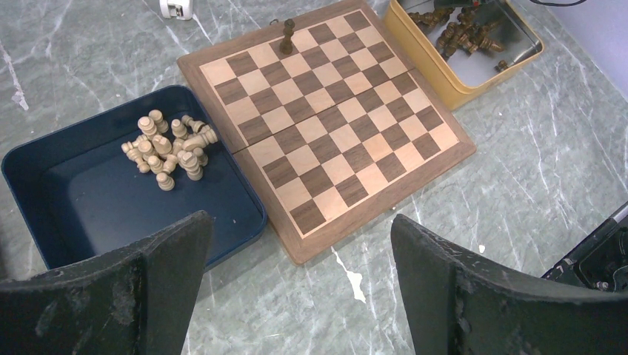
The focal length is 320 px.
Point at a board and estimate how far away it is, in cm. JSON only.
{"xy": [338, 129], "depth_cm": 39.7}
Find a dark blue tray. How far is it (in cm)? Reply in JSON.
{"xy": [95, 205], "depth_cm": 34.0}
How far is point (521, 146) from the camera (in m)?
0.478
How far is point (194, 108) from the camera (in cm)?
36.9
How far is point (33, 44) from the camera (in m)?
0.384
